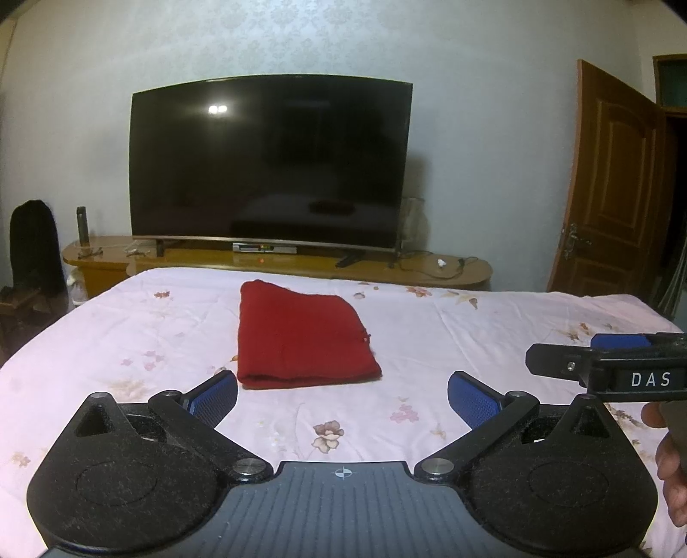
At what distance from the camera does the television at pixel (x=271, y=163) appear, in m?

1.157 m

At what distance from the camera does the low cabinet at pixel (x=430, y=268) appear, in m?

1.339 m

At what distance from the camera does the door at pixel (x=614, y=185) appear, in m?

1.262 m

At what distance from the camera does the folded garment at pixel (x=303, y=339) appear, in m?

0.533 m

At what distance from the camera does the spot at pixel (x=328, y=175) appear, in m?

1.183 m

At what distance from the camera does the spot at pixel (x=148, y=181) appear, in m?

1.151 m

